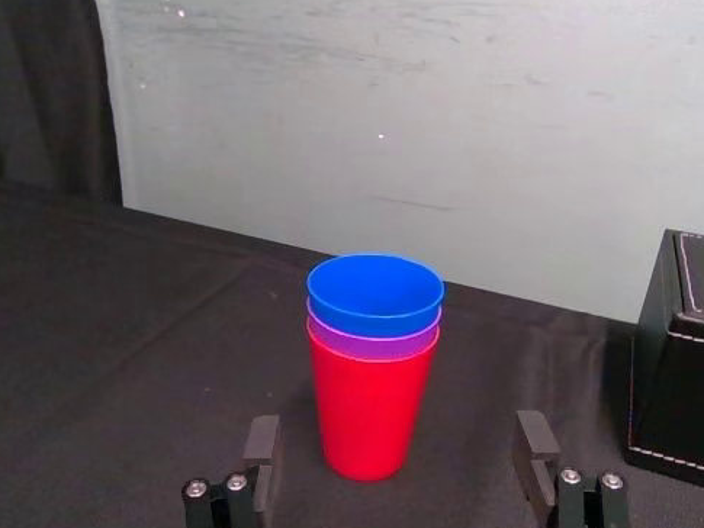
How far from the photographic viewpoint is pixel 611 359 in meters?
0.399

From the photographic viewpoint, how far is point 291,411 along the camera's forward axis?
0.339 metres

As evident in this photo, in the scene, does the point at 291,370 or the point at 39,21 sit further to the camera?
the point at 39,21

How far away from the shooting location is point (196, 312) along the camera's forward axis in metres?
0.433

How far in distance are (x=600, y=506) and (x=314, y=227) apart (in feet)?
2.451

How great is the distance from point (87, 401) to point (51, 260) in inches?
8.22

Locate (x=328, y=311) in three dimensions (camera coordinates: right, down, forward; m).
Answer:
(-0.010, 0.021, 0.250)

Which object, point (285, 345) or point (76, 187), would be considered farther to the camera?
point (76, 187)

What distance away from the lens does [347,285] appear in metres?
0.294

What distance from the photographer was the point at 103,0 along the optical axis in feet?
2.792

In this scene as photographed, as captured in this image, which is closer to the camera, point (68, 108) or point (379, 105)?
point (379, 105)

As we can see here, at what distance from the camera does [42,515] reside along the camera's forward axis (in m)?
0.266

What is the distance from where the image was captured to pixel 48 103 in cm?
85.4

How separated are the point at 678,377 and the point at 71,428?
320 mm

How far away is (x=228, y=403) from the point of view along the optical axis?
13.50 inches

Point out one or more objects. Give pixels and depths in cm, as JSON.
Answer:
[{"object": "red cup", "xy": [366, 401], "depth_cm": 27.0}, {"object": "blue cup", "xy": [376, 292], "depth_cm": 29.9}]

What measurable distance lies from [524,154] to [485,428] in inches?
18.24

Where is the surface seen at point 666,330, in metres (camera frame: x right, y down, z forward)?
(0.154, 0.032, 0.276)
